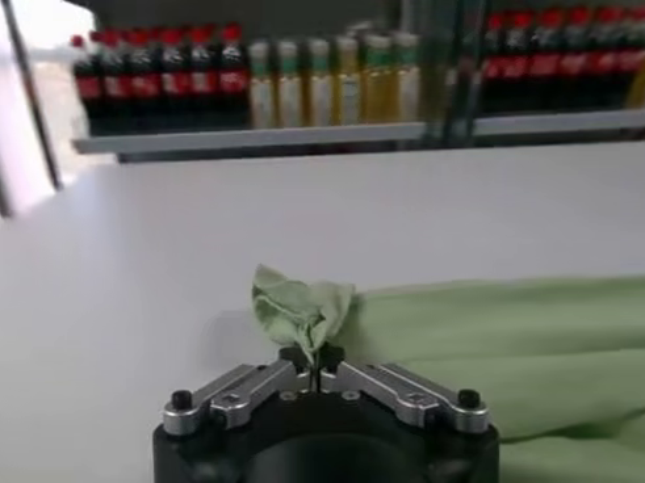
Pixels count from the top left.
- What is the Euclidean distance between point <112, 114> and point <565, 42>? Measure in m.
- 1.133 m.
- What is the Euclidean distance between point <594, 120> and the green fabric at <533, 347>? Measure in m.
- 1.115 m.
- What is the Euclidean distance between point <394, 206> and point <545, 80>? Measure in m.
- 0.919 m.
- What is the Euclidean distance between point <199, 141> and point <269, 59>? Measure in m.
- 0.265 m.
- depth from camera for the green fabric at <533, 347>
Measure in m.
- 0.263 m.
